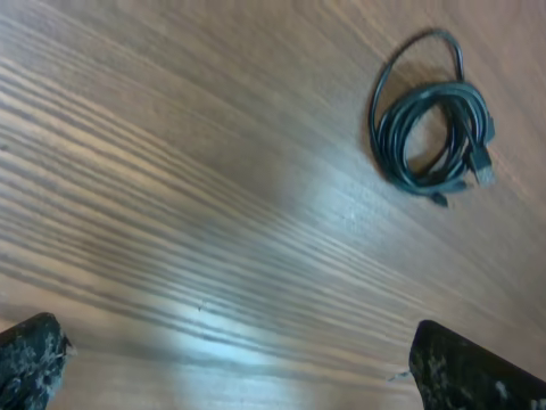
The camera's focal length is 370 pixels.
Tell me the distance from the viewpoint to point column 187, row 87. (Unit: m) 0.202 m
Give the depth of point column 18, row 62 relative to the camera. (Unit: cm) 16.1 cm
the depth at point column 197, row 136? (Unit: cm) 21.6 cm
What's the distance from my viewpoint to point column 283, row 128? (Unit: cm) 24.1 cm
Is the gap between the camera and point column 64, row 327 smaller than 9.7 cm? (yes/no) no
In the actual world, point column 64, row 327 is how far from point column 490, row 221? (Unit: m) 0.399 m
